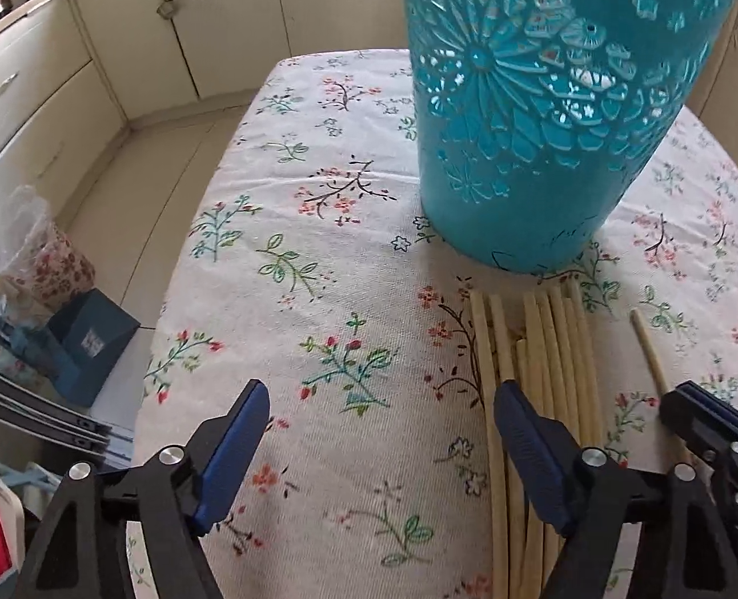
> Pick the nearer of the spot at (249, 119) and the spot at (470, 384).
The spot at (470, 384).
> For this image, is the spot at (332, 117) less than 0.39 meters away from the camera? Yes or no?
Yes.
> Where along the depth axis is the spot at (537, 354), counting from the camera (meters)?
0.135 meters.
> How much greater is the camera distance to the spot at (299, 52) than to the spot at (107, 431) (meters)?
0.338 meters.
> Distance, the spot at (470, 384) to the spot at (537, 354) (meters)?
0.032 meters.
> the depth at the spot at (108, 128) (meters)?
0.933 meters.
